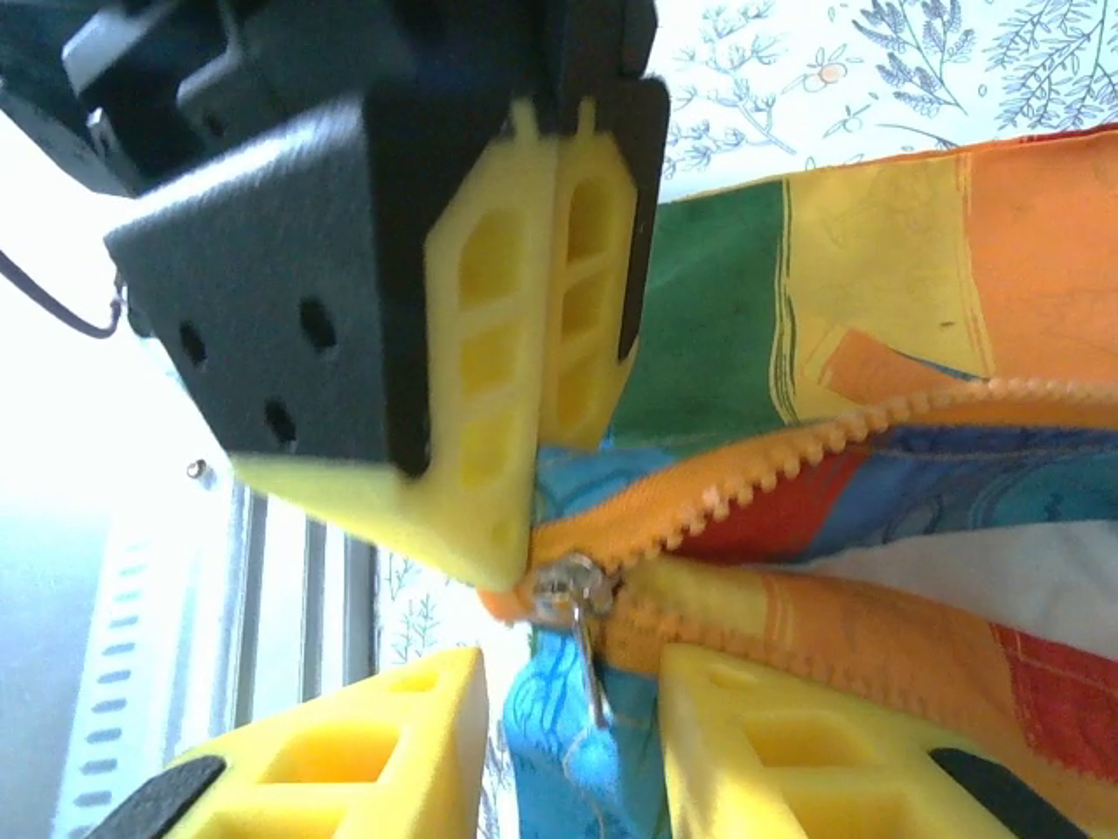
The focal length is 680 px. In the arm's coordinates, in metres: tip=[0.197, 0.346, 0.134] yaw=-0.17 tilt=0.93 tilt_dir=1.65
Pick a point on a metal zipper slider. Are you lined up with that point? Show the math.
Metal zipper slider: at (572, 593)
Spot straight below the gripper: (698, 714)
Offset right in the image ≈ 0.000 m
Offset up in the image ≈ 0.011 m
Image right, in the arm's axes = (cos(yaw), sin(yaw)) = (cos(-0.17), sin(-0.17)) = (0.986, -0.169)
Image up, in the arm's axes = (-sin(yaw), cos(yaw)) = (0.169, 0.986)
Move = offset right * image right + offset up * image up = 0.000 * (0.986, -0.169) + 0.011 * (0.169, 0.986) = (0.002, 0.011) m
New position = tip + move = (0.197, 0.346) + (0.002, 0.011) = (0.199, 0.357) m
Distance to move = sqrt(0.002^2 + 0.011^2) = 0.011 m
Lined up (within 0.02 m)? 0.011 < 0.02, so yes
